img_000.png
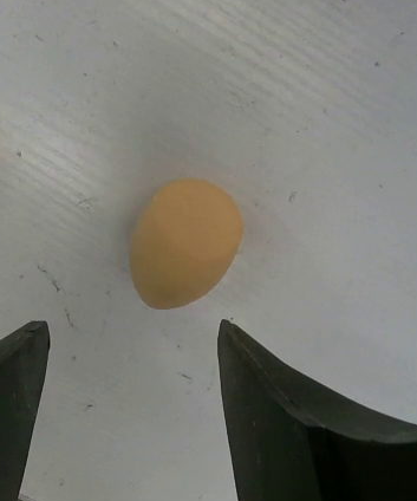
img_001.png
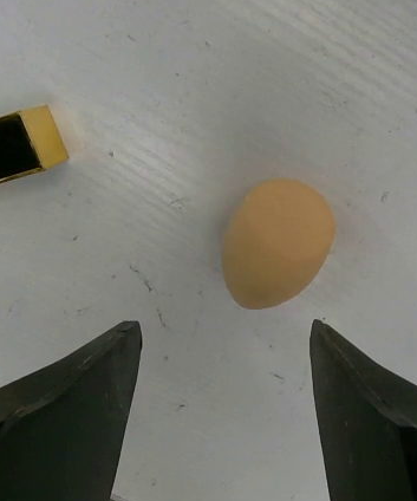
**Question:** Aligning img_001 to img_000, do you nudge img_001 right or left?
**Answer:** Left.

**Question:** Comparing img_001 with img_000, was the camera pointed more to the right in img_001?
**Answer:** No.

